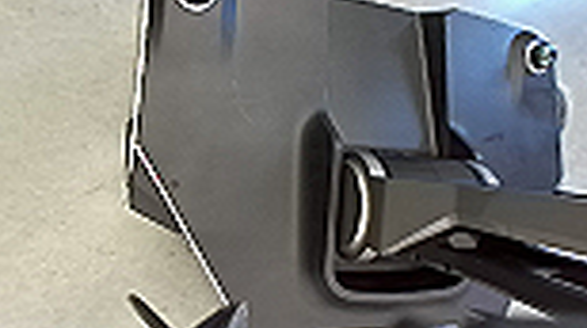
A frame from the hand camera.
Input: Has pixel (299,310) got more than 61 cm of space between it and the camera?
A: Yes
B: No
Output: B
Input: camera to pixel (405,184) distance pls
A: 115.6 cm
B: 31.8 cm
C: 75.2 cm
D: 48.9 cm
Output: B
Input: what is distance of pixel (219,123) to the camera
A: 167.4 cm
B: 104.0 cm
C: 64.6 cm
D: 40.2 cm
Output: D
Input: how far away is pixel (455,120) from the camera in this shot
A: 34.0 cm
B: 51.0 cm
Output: B
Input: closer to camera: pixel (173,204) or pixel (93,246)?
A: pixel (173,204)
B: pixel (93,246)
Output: A
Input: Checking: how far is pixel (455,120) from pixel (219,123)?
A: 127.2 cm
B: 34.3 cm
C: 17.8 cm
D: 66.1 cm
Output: B
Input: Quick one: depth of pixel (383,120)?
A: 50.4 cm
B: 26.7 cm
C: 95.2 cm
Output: A
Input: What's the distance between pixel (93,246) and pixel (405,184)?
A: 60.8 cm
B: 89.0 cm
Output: A
